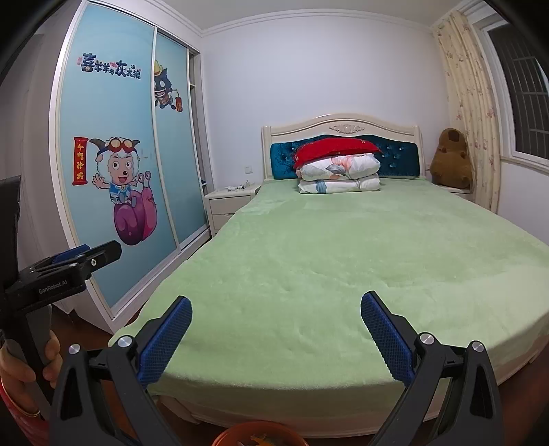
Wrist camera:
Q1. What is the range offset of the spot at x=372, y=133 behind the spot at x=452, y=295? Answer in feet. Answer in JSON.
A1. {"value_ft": 4.9}

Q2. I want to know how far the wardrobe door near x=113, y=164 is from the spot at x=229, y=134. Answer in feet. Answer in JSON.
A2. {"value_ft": 4.7}

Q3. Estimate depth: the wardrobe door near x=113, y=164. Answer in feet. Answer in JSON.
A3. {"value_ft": 3.2}

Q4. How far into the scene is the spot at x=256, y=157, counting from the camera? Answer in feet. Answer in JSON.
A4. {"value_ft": 7.2}

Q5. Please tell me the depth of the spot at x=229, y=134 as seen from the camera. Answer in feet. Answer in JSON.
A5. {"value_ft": 7.0}

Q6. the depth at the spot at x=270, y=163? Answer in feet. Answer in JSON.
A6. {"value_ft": 6.9}

